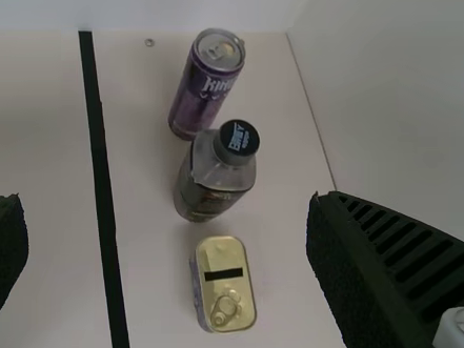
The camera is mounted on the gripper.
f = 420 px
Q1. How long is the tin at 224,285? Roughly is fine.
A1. Around 10 centimeters, longest side.

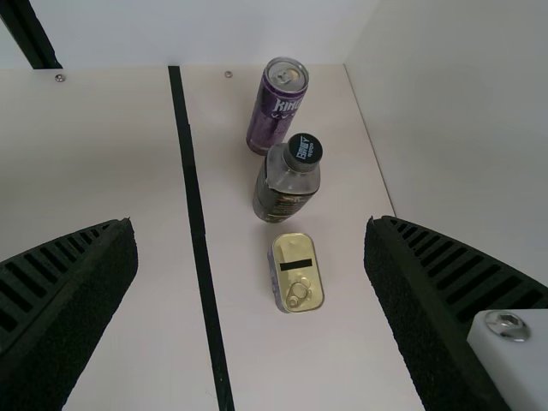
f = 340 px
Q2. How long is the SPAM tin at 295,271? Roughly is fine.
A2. Around 10 centimeters, longest side.

